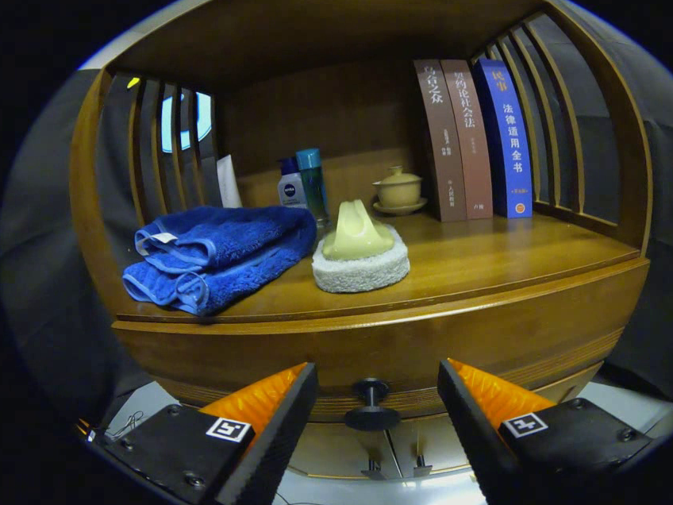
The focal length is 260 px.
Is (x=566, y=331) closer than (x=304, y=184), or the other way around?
(x=566, y=331)

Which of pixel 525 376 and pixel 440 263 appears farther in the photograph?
pixel 440 263

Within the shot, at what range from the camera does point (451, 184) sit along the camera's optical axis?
29.3 centimetres

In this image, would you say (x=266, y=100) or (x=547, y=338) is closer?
(x=547, y=338)

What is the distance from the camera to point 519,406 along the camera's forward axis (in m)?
0.064

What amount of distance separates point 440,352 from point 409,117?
0.453 metres

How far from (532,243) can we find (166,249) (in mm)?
350

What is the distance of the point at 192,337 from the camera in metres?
0.152

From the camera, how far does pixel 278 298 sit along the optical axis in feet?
0.601

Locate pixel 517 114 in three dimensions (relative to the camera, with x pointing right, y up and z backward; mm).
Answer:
(216, 206, -221)

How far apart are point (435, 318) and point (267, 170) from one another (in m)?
0.455

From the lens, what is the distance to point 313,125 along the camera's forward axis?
1.422ft

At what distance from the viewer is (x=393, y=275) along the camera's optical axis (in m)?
0.169

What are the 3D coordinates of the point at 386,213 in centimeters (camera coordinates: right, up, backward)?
(8.0, 7.3, -40.9)

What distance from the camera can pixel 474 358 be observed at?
0.414 feet

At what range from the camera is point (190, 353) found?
0.511ft

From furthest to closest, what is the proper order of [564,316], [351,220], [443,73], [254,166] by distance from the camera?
[254,166] → [443,73] → [351,220] → [564,316]

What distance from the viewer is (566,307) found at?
0.112 metres

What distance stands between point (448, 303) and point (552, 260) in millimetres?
104

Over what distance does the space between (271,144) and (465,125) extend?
0.350 metres

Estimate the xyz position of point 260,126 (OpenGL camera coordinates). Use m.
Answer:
(-0.159, 0.283, -0.444)

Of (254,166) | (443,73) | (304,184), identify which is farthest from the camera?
(254,166)

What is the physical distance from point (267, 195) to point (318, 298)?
0.379 meters
